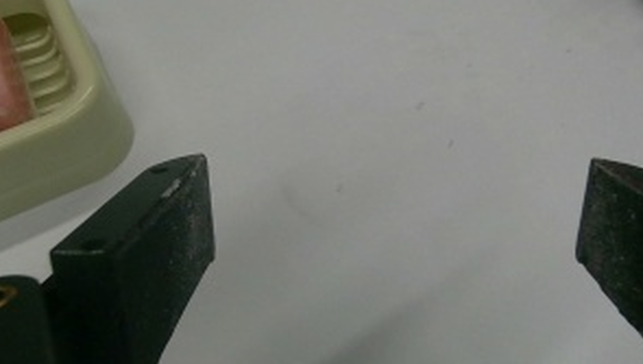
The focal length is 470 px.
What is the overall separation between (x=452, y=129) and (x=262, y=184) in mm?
82

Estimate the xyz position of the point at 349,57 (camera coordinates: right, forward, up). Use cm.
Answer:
(1.3, 21.4, 5.7)

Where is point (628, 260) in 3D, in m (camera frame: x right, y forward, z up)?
(0.052, 0.077, -0.013)

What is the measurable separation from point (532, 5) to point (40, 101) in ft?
0.756

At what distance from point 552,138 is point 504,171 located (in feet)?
0.098

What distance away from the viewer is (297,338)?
6.11 inches

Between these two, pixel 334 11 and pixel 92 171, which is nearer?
pixel 92 171

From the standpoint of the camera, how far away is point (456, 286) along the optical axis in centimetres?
16.4

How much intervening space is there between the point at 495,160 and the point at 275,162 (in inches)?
3.51

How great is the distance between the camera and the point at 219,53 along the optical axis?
0.698 ft

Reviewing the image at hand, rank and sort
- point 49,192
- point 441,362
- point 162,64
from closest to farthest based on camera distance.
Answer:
point 441,362
point 49,192
point 162,64

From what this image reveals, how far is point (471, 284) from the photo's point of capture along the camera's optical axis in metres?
0.164

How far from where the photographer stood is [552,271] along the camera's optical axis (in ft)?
0.548

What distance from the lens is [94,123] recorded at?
165 millimetres

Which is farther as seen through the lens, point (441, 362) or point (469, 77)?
point (469, 77)

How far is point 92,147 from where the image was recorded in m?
0.170

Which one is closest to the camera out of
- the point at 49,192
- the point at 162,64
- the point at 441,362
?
the point at 441,362

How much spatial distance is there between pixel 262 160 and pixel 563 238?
11.8cm

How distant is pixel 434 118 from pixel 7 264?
166mm

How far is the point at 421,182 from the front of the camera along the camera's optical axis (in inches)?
7.22

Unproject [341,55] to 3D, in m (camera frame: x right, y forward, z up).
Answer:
(0.009, 0.215, 0.058)

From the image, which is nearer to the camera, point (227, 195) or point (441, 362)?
point (441, 362)

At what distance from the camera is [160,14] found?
22.4 centimetres
